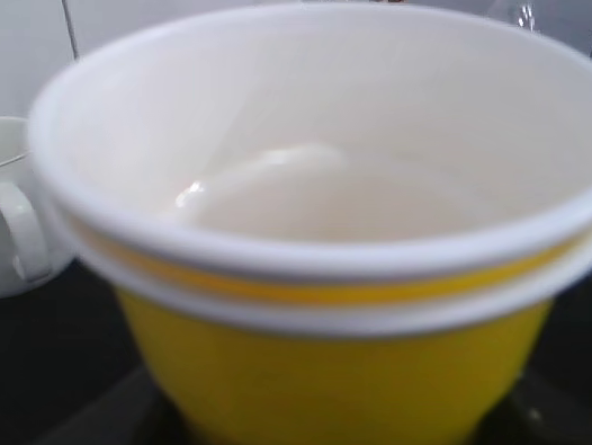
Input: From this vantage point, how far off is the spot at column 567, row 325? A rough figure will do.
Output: Approx. 32cm
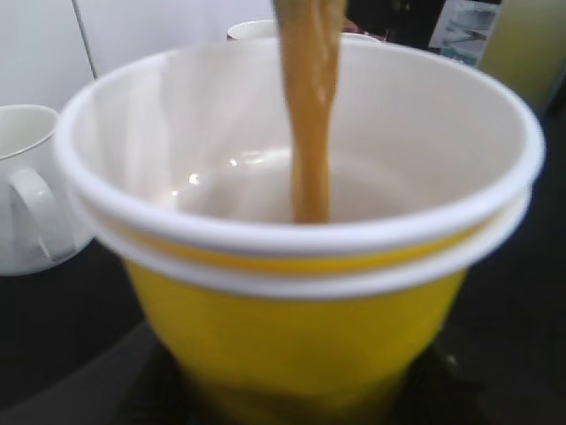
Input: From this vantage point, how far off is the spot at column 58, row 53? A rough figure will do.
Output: Approx. 45cm
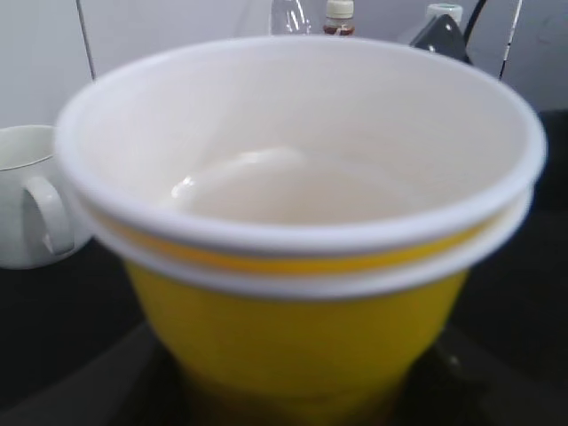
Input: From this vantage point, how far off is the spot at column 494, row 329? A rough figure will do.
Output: Approx. 29cm
